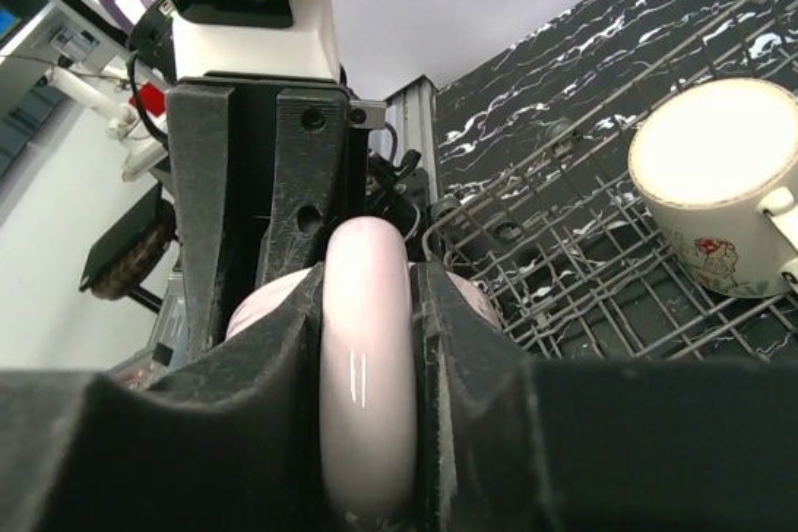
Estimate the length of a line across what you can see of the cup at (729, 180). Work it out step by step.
Actual size ≈ 14.4 cm
Edge pixels: (699, 87), (767, 296)
Apparent size = √((767 − 699)² + (296 − 87)²) = 220 px
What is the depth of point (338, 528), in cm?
10.2
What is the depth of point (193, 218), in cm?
19.0
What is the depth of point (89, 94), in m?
1.407
